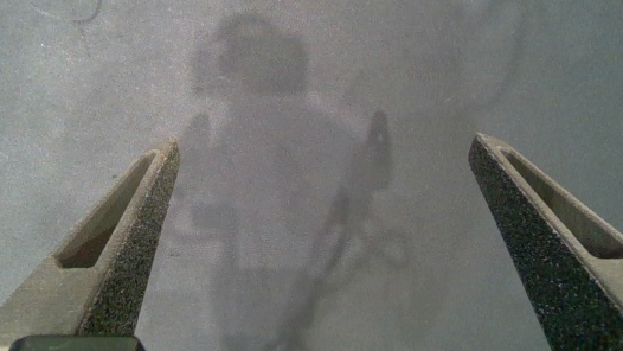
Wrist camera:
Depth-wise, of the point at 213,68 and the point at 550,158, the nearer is the point at 213,68.
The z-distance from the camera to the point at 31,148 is 20 cm.
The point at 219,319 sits 25 cm from the camera.
